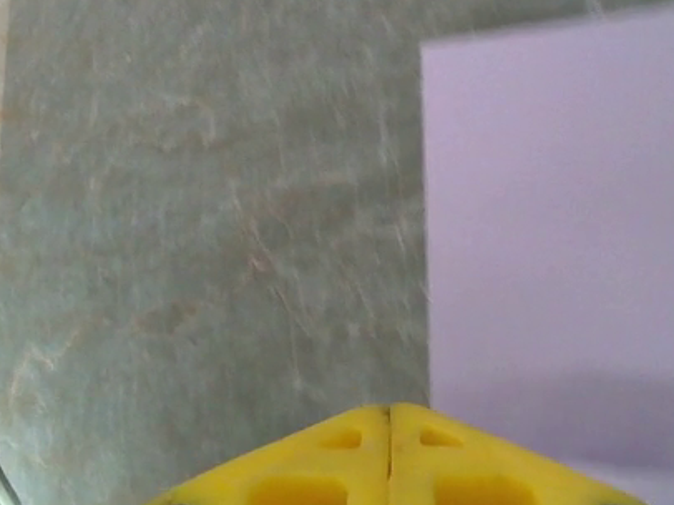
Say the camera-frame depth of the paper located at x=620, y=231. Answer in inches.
5.7
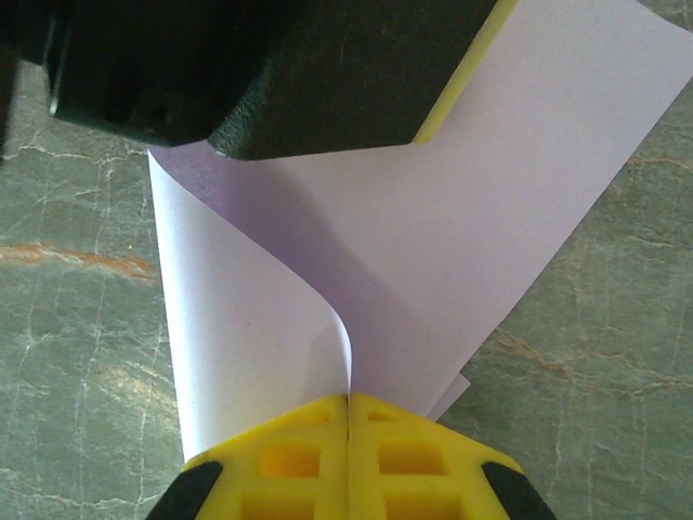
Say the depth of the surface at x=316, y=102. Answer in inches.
2.5
